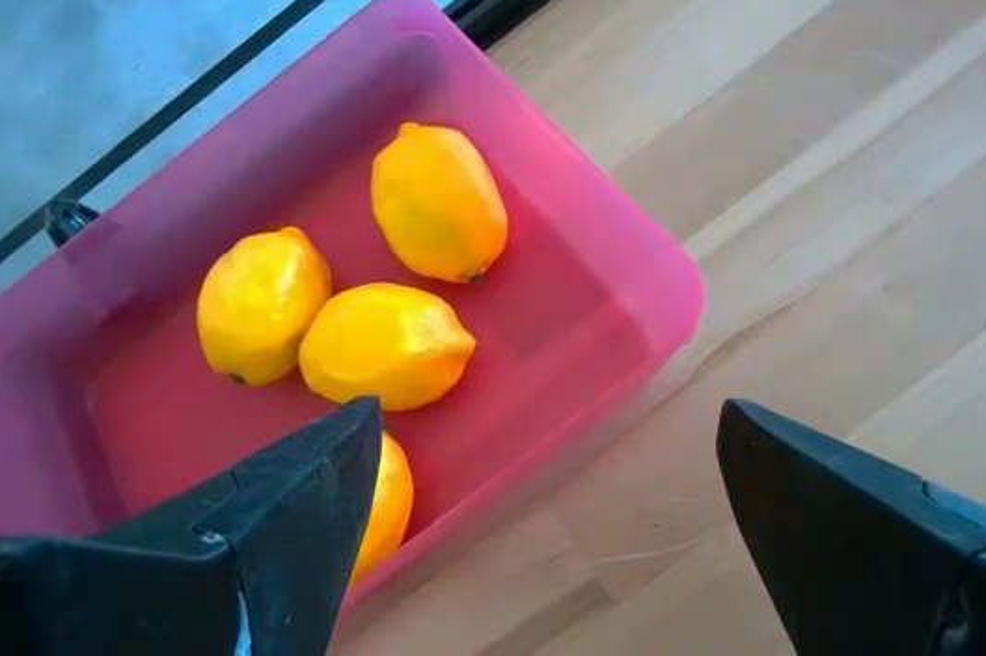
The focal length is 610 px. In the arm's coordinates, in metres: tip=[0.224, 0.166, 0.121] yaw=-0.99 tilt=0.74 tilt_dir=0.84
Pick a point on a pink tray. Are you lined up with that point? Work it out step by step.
Pink tray: at (627, 265)
Spot straight below the gripper: (589, 496)
Error right in the picture ≈ 0.022 m
Error up in the picture ≈ 0.092 m
Picture right, in the arm's axes = (cos(yaw), sin(yaw)) = (cos(-0.99), sin(-0.99)) = (0.549, -0.836)
Picture up, in the arm's axes = (-sin(yaw), cos(yaw)) = (0.836, 0.549)
Move = error right * picture right + error up * picture up = 0.022 * (0.549, -0.836) + 0.092 * (0.836, 0.549) = (0.089, 0.032) m
New position = tip + move = (0.224, 0.166) + (0.089, 0.032) = (0.313, 0.198) m
Distance to move = sqrt(0.089^2 + 0.032^2) = 0.095 m
Lined up (within 0.02 m)? 0.095 >= 0.02, so no
